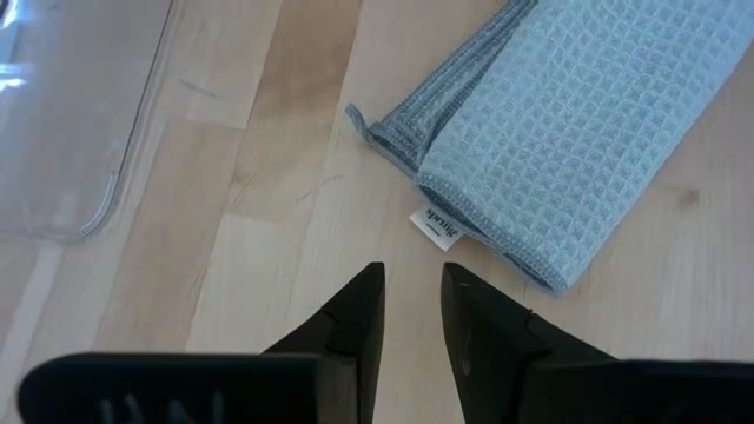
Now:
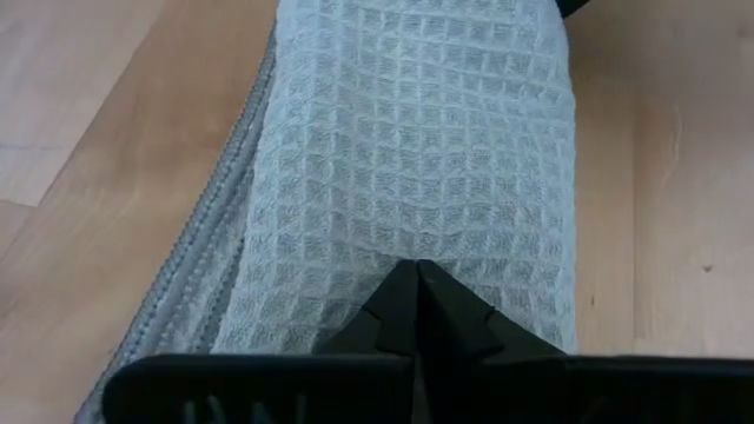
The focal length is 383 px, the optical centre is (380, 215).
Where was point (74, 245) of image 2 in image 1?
[268, 145]
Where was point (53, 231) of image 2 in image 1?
[257, 139]
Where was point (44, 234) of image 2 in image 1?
[253, 142]
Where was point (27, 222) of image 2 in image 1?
[244, 136]
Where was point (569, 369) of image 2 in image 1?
on the gripper
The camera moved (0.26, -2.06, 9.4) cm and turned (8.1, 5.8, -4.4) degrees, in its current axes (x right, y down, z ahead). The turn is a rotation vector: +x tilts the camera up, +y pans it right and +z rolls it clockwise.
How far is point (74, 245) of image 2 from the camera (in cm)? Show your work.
In image 1: (268, 145)
Lens distortion: small
With the camera's turn undone = (268, 145) rotated by (-8.1, -5.8, 4.4) degrees = (231, 188)
Disparity in x = 231 - 74 = 157 px
Pixels from centre = 231 - 380 = -149 px
Depth = (focal length × move right - pixels from centre × move ahead) / disparity = (383 × 0.26 - (-149) × 9.4) / 157 = (99.58 - (-1400.6)) / 157 = 1500.18 / 157 = 9.6 cm
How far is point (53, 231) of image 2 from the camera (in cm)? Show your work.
In image 1: (257, 139)
Lens distortion: small
With the camera's turn undone = (257, 139) rotated by (-8.1, -5.8, 4.4) degrees = (220, 181)
Disparity in x = 220 - 53 = 167 px
Pixels from centre = 220 - 380 = -160 px
Depth = (focal length × move right - pixels from centre × move ahead) / disparity = (383 × 0.26 - (-160) × 9.4) / 167 = (99.58 - (-1504)) / 167 = 1603.58 / 167 = 9.6 cm
